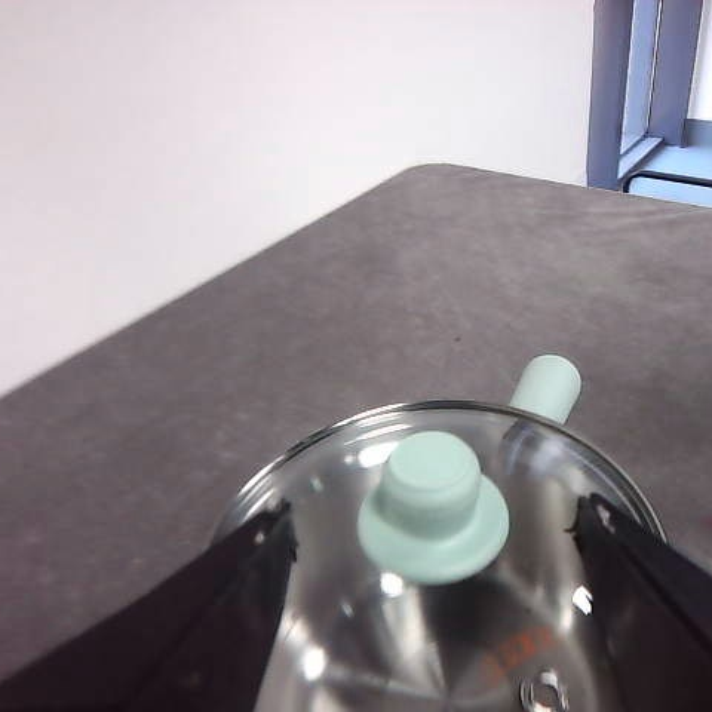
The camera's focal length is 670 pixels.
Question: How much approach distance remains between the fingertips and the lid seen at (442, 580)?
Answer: ~64 mm.

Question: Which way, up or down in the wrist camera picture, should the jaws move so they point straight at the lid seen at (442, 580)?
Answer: Down.

